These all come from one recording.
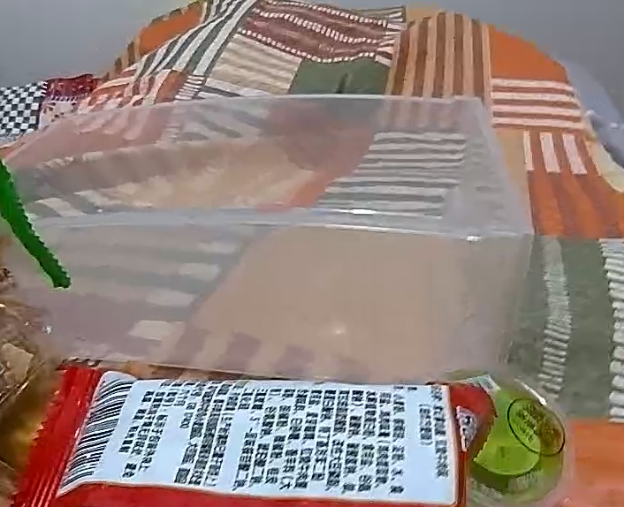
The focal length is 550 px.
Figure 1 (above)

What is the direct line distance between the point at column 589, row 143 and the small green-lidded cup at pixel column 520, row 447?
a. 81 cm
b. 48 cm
b.
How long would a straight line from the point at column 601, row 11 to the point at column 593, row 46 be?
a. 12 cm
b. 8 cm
a.
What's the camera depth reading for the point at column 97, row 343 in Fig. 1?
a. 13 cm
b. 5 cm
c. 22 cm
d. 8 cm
c.
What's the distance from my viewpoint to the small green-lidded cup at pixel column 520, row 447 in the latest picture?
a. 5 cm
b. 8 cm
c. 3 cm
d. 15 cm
d.
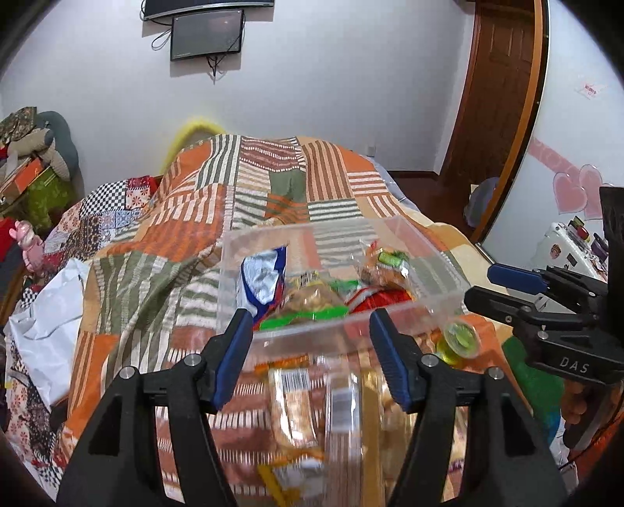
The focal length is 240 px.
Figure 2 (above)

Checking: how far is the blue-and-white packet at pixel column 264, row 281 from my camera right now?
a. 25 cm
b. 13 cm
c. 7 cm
a.
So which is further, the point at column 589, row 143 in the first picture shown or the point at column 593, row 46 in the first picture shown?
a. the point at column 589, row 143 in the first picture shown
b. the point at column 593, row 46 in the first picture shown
b.
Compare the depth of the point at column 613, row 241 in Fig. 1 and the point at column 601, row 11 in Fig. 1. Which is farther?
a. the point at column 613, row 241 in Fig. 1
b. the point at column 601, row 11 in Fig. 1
b.
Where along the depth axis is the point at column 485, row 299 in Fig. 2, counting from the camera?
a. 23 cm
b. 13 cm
b.
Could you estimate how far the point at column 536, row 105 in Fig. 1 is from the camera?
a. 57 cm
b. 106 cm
a.
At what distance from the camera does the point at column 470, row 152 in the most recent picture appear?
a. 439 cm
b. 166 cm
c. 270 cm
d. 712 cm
b.
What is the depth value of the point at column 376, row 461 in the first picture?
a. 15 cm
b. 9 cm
b.
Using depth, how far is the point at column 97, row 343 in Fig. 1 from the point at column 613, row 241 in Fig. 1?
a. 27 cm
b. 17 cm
a.
